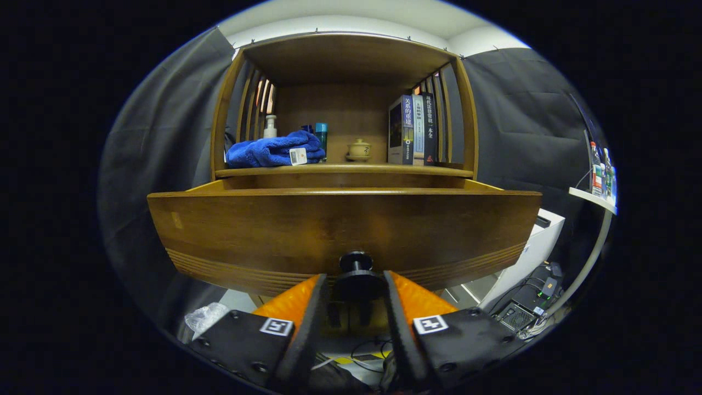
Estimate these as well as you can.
1. How long would a straight line from point (449, 234) to the countertop @ (343, 170) be? In cm, please.
21.8 centimeters
2. How long would a straight line from the blue towel @ (271, 151) to point (222, 206) be? In cm, please.
19.1 centimeters
3. How long would a straight line from the small lidded pot @ (359, 148) to point (313, 230) be? In cm, please.
48.1 centimeters
4. How long would a straight line from point (231, 275) to point (320, 247) be? In cm, please.
11.5 centimeters
